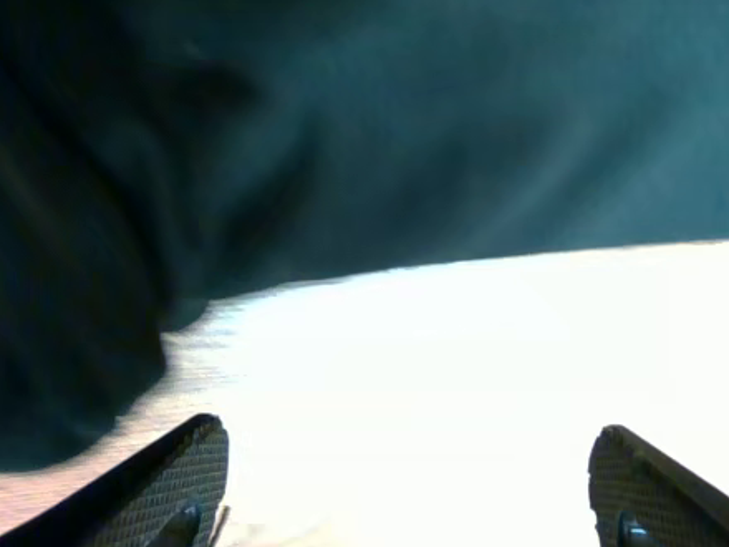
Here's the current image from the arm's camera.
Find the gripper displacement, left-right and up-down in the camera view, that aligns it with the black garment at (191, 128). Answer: 52 millimeters left and 43 millimeters up
